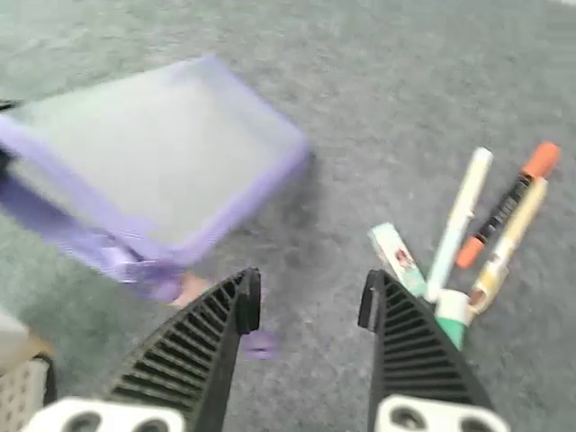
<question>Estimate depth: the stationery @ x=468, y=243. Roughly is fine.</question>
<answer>33 cm</answer>
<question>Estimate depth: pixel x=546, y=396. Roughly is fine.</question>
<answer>29 cm</answer>
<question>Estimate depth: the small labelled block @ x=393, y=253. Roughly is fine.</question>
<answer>32 cm</answer>
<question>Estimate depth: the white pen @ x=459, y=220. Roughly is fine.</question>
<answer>33 cm</answer>
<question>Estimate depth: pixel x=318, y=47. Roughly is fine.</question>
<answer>40 cm</answer>
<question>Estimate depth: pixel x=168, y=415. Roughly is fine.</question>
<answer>7 cm</answer>
